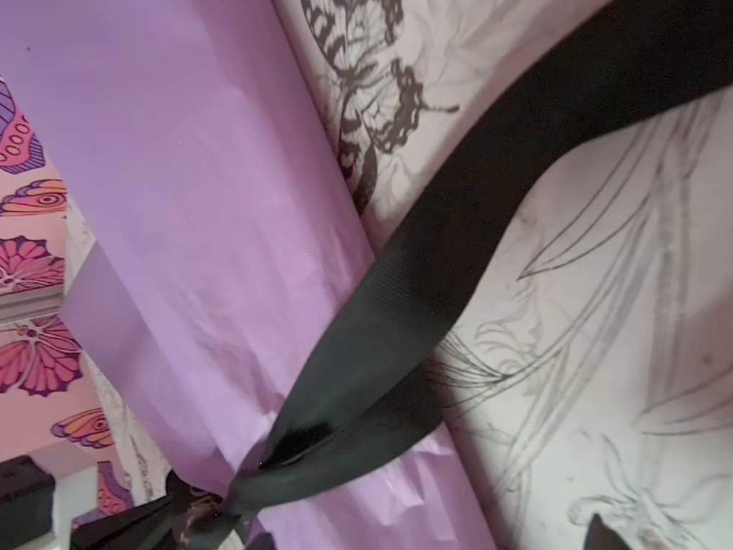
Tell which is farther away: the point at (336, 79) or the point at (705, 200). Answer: The point at (336, 79)
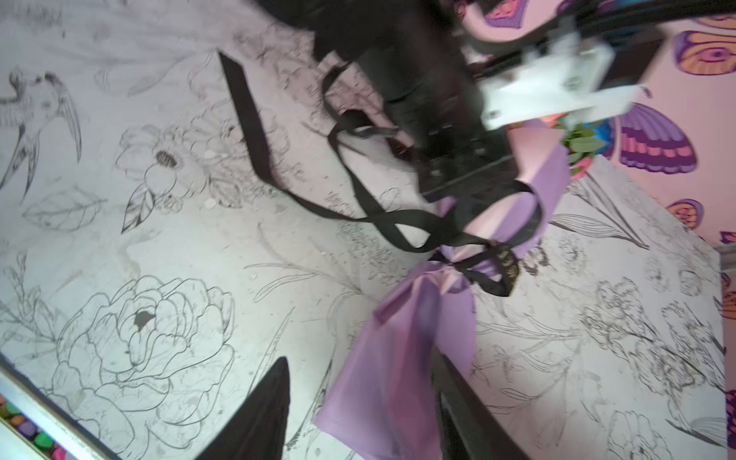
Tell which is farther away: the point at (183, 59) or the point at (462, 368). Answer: The point at (183, 59)
